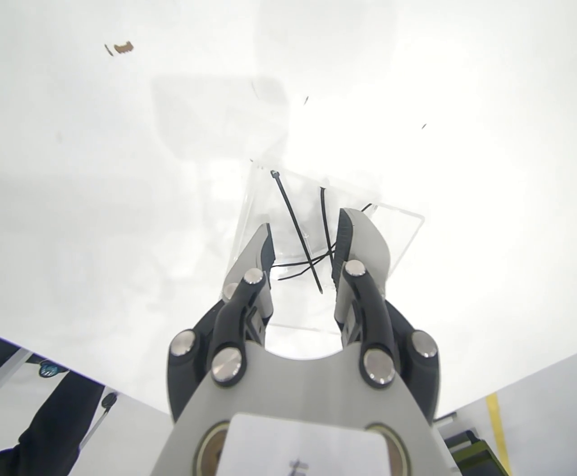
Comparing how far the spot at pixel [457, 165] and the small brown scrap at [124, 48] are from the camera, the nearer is the small brown scrap at [124, 48].
